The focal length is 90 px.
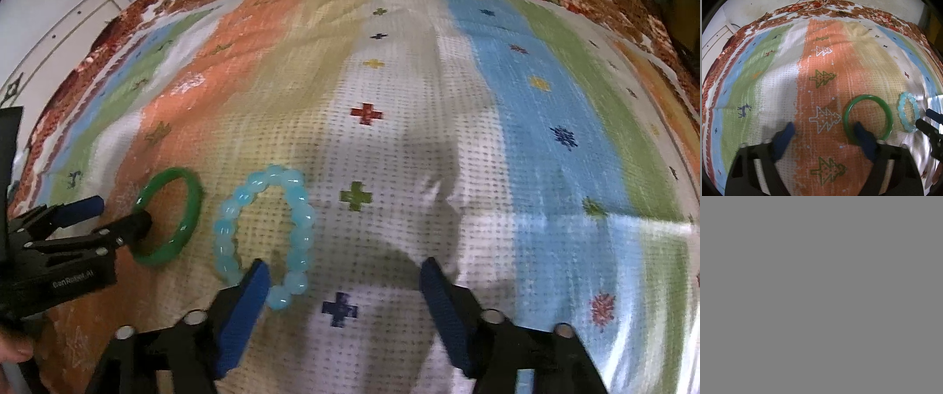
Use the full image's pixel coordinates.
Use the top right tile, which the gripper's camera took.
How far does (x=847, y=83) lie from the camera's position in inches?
5.43

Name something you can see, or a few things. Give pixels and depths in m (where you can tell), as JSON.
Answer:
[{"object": "green bangle", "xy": [867, 117]}, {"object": "light blue bead bracelet", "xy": [907, 111]}, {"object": "striped cloth", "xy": [777, 90], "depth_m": 0.134}]

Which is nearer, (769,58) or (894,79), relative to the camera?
(894,79)

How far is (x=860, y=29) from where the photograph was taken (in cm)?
24.0

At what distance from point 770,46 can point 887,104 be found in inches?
12.45

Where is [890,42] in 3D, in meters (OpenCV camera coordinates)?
(0.233, -0.201, 0.213)

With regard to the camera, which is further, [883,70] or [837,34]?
[837,34]

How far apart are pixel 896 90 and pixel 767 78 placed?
0.232m

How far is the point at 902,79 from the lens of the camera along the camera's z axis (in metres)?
0.137

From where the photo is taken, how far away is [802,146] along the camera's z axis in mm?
99

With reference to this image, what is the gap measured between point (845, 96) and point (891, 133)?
89 mm

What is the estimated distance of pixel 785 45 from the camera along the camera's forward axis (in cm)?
19.9

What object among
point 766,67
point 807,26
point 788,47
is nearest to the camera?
point 766,67

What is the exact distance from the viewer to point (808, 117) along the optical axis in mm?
117

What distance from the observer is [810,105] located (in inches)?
4.90

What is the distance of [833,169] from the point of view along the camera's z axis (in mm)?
86

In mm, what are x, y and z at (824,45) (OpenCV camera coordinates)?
(1, -123, 186)

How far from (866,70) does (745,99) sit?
0.743 ft
